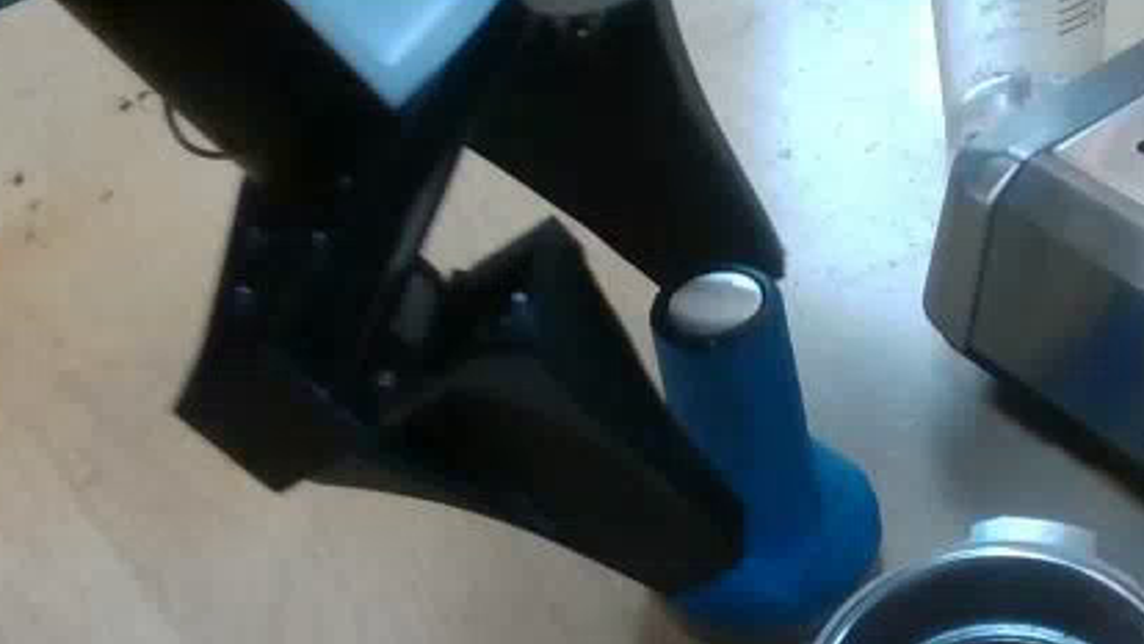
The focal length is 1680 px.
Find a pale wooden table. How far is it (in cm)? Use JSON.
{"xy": [75, 554], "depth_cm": 39.2}
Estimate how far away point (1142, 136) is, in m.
0.347
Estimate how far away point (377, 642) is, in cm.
35.9
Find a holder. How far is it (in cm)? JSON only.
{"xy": [1034, 545], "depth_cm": 25.9}
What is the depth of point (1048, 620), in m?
0.266
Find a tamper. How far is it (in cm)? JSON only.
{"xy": [739, 429], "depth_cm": 31.4}
